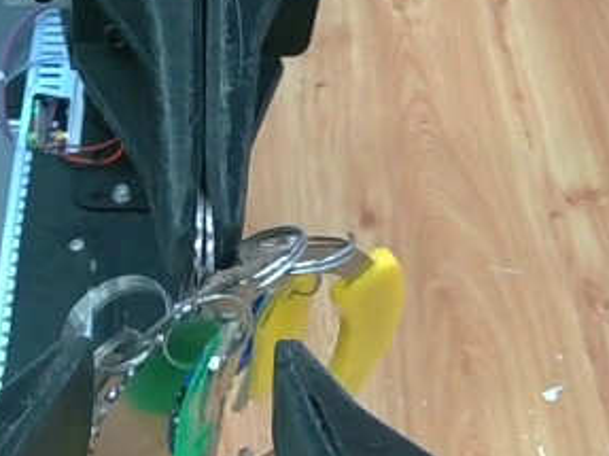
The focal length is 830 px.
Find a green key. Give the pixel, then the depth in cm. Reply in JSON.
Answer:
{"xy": [189, 444], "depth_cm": 16.3}

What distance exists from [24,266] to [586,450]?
0.39m

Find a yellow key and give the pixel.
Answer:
(363, 314)

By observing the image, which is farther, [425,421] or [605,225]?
[605,225]

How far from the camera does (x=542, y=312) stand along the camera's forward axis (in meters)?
0.59

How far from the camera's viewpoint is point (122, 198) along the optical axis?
0.59 m

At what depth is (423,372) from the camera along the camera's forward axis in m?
0.56

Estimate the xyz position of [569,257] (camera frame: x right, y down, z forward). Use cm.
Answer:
(19.1, 2.2, 62.1)

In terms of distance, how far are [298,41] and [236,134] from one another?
2.90 inches

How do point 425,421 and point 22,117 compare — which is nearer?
point 425,421

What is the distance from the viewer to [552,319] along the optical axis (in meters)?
0.59

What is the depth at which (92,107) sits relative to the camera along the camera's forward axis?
633 millimetres

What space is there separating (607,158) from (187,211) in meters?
0.59

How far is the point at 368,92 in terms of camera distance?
0.68 m

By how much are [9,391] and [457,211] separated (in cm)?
54.5

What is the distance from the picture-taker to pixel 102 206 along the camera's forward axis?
1.939ft

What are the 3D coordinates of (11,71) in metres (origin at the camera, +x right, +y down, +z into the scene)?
(-0.239, -0.128, 0.655)

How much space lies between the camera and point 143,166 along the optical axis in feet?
0.57

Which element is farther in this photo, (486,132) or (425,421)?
(486,132)
